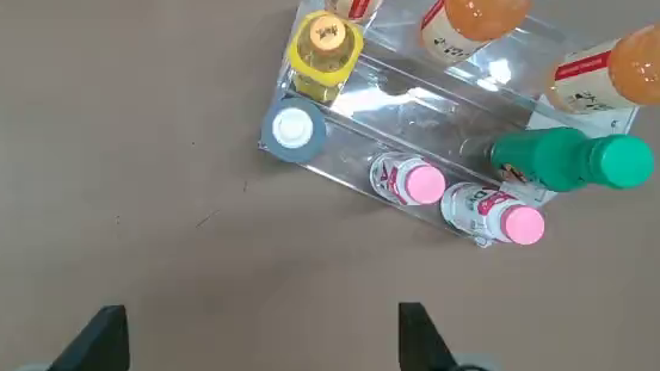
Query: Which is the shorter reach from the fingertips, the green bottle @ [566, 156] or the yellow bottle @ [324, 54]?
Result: yellow bottle
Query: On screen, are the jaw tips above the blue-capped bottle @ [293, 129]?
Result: no
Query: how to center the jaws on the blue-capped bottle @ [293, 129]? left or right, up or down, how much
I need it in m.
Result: 0.008 right; 0.035 up
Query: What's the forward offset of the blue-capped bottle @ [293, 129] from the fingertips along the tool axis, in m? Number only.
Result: 0.305
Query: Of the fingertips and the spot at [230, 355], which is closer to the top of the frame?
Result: the fingertips
